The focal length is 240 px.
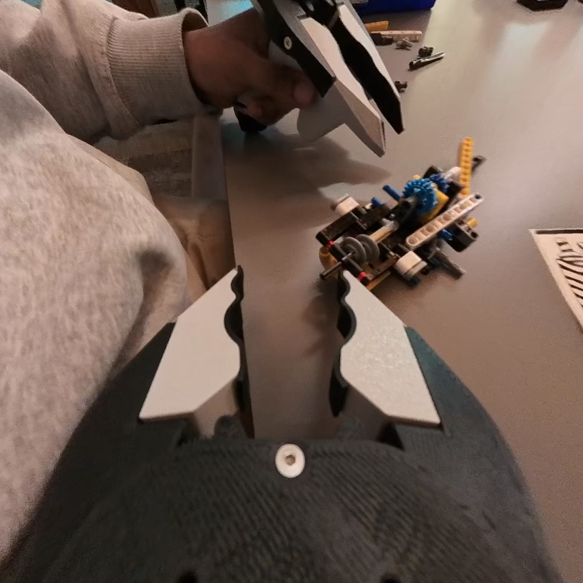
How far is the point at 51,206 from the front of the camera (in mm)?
122

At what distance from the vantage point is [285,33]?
0.507 feet

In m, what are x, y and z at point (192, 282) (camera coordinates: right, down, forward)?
(-0.084, -0.007, 0.209)

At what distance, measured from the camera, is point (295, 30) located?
0.15m

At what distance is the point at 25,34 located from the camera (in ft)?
0.65

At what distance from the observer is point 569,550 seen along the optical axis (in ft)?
0.39

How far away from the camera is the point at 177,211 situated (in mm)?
267

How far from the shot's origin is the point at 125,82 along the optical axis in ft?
0.71

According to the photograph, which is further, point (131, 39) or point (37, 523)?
point (131, 39)

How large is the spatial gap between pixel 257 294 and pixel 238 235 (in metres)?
0.06

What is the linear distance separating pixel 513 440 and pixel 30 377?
23.0 centimetres

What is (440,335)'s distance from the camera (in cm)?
16.7

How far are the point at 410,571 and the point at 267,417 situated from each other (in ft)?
0.40

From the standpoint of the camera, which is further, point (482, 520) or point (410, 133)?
point (410, 133)

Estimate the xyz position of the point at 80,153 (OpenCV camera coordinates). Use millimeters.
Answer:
(-129, -84, 149)

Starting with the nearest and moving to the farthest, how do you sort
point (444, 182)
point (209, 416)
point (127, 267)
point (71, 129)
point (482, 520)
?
1. point (482, 520)
2. point (209, 416)
3. point (127, 267)
4. point (444, 182)
5. point (71, 129)

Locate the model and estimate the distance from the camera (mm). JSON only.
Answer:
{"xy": [404, 227], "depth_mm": 160}

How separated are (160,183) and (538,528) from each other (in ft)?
5.03
